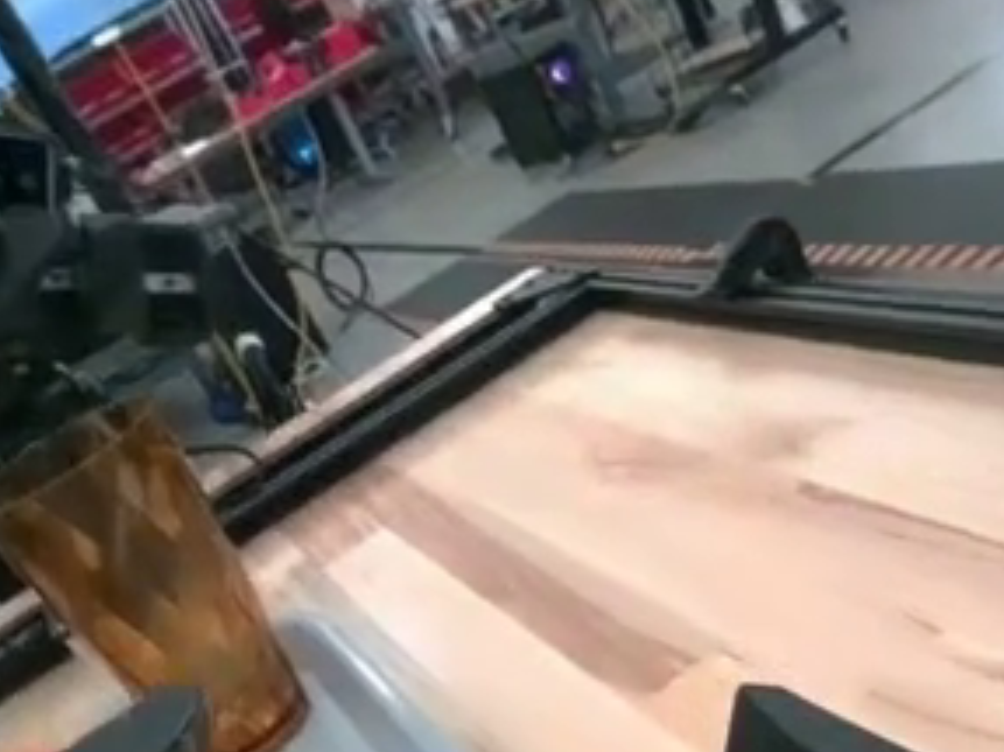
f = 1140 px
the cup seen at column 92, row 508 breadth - 71 mm
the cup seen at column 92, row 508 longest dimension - 171 mm
